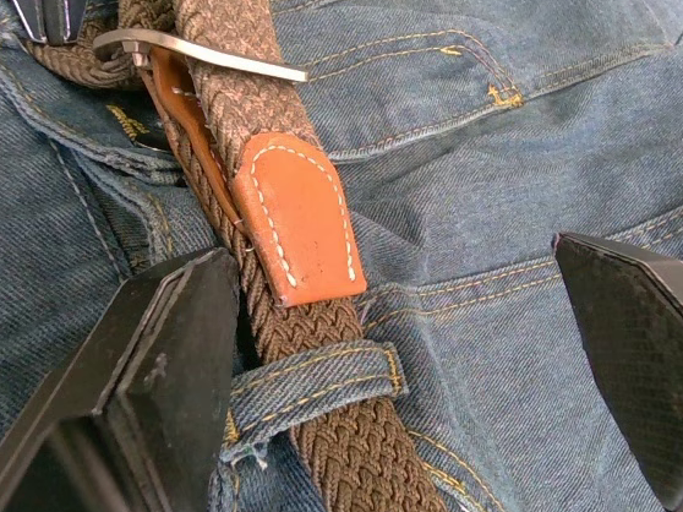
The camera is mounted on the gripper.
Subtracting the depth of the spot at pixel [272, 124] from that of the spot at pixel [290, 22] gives 5 centimetres.
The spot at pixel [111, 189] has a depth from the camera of 11 centimetres.
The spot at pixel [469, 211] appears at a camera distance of 17 centimetres.
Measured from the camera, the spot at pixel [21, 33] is 12 centimetres away.
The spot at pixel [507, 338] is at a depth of 16 centimetres.
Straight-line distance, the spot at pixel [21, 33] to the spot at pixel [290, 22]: 8 centimetres.
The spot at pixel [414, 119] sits 17 centimetres from the camera.
